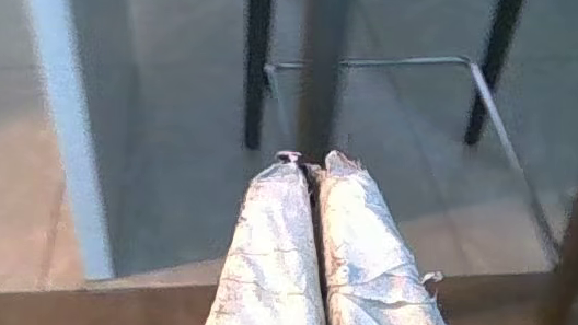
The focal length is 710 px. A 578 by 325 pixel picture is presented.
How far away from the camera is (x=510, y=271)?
105.8 centimetres

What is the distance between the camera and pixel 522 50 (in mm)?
1587

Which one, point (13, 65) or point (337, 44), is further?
point (13, 65)

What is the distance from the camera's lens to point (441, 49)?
1574 millimetres

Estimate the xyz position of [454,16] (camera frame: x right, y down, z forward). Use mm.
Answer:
(380, -333, 1694)

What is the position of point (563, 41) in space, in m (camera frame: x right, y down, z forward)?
(0.603, -0.265, 1.626)

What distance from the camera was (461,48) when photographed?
157.7cm

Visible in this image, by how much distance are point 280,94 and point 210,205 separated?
34.4cm

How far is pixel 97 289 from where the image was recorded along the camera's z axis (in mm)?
974

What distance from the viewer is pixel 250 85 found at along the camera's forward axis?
117.5 centimetres

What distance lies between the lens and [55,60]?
0.771 metres

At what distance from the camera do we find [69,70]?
0.782m

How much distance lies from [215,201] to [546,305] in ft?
1.699

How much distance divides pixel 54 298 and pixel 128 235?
6.25 inches

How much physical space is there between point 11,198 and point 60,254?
16.5cm

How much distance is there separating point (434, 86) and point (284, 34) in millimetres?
360

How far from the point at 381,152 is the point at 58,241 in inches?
22.77

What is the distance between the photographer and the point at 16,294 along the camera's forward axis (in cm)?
95.6

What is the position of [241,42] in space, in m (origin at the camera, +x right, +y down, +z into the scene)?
(-0.106, -0.260, 1.563)
